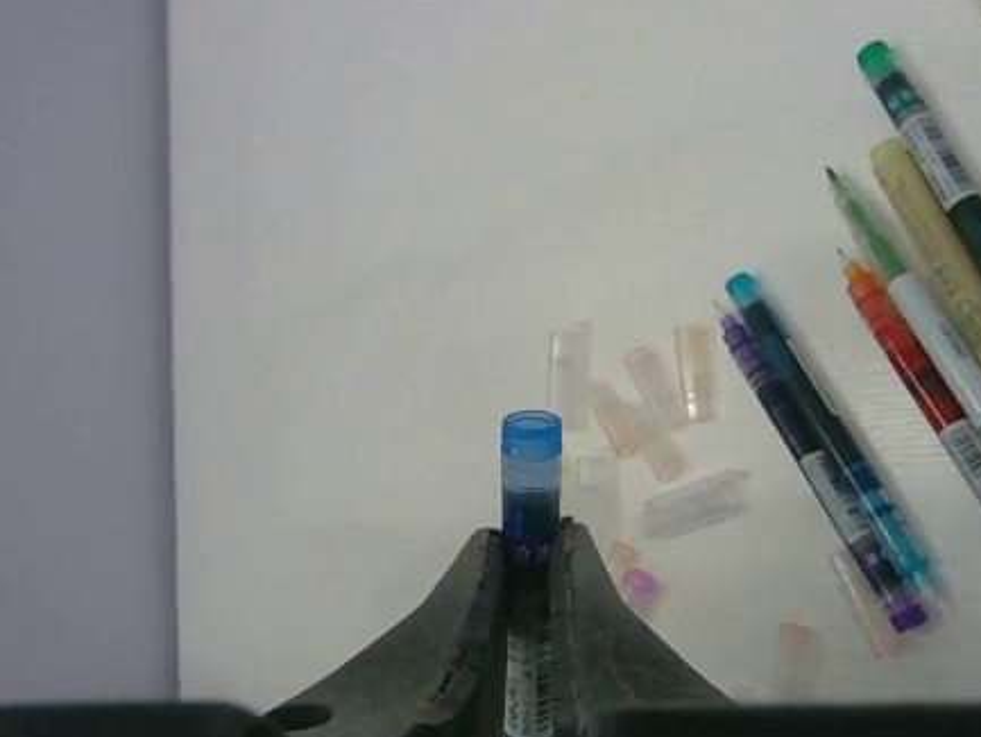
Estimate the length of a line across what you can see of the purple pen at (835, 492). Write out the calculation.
Real size ≈ 11.6 cm
Edge pixels: (728, 313), (916, 628)
Size in pixels = √((916 − 728)² + (628 − 313)²) = 367 px
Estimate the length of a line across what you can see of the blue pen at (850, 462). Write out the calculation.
Real size ≈ 11.5 cm
Edge pixels: (735, 278), (930, 591)
Size in pixels = √((930 − 735)² + (591 − 278)²) = 369 px
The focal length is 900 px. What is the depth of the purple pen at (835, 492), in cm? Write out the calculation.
Depth = focal length × real size / size in pixels = 900 × 11.6 / 367 = 28.4 cm
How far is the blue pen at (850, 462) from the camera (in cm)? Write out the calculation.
Depth = focal length × real size / size in pixels = 900 × 11.5 / 369 = 28.0 cm
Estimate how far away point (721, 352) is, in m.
0.306
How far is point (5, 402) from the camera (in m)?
0.668
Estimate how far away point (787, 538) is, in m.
0.285
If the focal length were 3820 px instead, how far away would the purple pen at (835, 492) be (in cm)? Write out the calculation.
Depth = focal length × real size / size in pixels = 3820 × 11.6 / 367 = 120.7 cm
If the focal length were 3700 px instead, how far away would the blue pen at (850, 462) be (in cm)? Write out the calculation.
Depth = focal length × real size / size in pixels = 3700 × 11.5 / 369 = 115.3 cm
